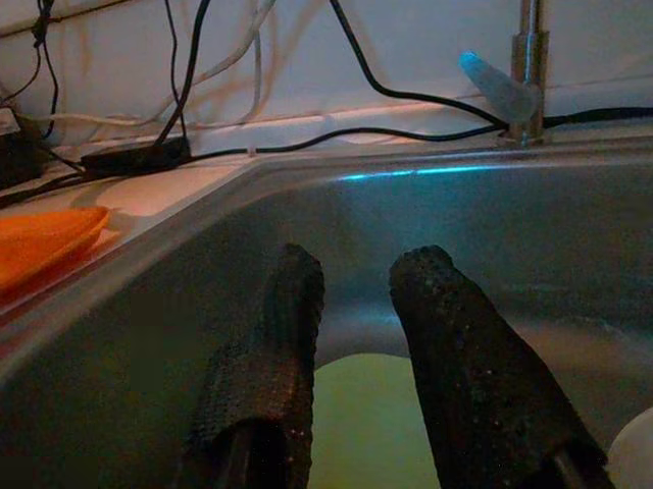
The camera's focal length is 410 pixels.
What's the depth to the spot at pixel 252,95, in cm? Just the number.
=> 48.4
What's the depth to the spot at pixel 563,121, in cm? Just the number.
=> 36.8
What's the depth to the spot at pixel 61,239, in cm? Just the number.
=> 27.8
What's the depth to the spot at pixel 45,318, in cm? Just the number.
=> 21.3
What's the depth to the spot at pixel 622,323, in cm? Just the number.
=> 33.6
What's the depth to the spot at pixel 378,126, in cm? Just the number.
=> 43.3
